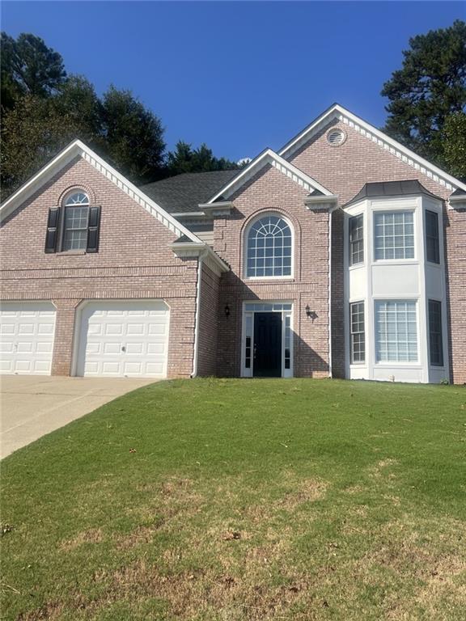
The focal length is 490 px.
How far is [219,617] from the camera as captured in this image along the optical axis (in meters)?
3.12

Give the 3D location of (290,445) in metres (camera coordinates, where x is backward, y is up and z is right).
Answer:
(-6.39, -1.77, 0.75)

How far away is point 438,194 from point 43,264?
44.4 ft

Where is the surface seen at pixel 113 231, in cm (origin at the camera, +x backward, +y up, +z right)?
(-1540, 250, -378)

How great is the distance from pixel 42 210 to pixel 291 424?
12.5 metres

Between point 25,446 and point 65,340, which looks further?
point 65,340

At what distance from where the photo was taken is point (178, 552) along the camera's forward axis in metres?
3.84

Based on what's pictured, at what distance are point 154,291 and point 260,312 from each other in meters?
3.87

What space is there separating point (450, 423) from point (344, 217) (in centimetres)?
1038

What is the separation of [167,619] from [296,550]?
1190mm

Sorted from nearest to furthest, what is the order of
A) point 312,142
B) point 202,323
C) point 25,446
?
point 25,446
point 202,323
point 312,142

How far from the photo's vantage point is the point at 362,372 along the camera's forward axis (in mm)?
15312

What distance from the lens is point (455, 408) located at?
928 centimetres

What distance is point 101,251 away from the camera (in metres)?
15.3

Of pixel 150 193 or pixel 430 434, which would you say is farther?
pixel 150 193

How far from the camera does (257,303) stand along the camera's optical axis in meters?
16.6

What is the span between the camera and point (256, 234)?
670 inches

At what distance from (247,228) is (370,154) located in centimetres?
539

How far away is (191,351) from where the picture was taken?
13.8 metres

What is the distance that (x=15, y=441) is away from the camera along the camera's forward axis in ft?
23.4

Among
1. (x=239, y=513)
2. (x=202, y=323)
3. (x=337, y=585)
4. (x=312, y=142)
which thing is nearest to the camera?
(x=337, y=585)

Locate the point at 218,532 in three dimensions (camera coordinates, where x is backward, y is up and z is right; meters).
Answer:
(-4.14, -1.90, -0.13)

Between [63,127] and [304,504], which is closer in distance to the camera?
[304,504]
